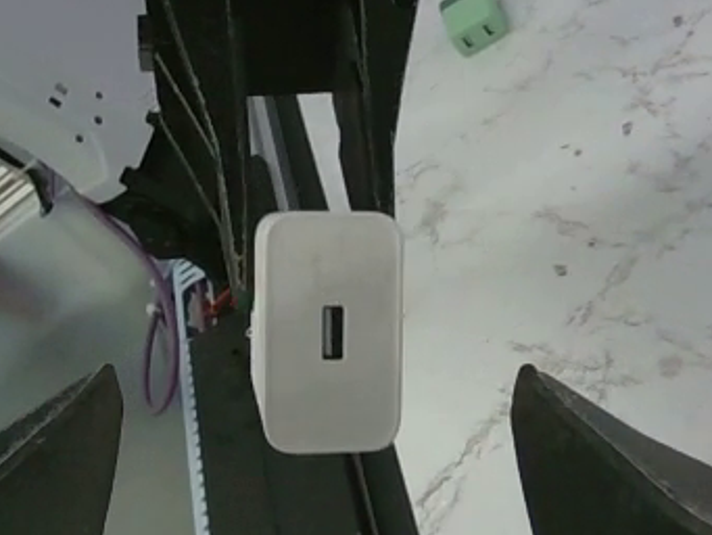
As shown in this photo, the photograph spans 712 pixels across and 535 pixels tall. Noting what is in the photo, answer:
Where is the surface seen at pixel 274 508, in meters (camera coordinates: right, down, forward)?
(-0.054, 0.159, 0.535)

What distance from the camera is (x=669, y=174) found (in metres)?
0.49

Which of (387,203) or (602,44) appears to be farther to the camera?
(602,44)

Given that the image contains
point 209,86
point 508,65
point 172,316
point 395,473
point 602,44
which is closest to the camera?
point 209,86

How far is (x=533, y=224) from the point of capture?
532 millimetres

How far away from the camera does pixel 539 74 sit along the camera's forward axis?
0.59m

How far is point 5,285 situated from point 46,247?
67 mm

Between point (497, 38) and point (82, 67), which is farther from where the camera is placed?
point (497, 38)

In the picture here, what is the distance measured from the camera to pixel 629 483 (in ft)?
0.31

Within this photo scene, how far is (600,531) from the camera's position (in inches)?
4.09

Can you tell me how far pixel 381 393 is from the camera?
0.599 ft

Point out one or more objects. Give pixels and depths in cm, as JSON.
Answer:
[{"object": "small green block", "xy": [475, 15], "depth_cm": 62.2}]

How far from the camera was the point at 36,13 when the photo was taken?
51.4cm

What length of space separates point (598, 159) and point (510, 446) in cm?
19.3

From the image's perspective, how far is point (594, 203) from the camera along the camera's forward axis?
0.52m

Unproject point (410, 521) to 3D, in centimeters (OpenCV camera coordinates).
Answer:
(3.2, 15.1, 48.7)

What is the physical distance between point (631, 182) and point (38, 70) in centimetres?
37.4

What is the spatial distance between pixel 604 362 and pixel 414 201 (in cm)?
19.8
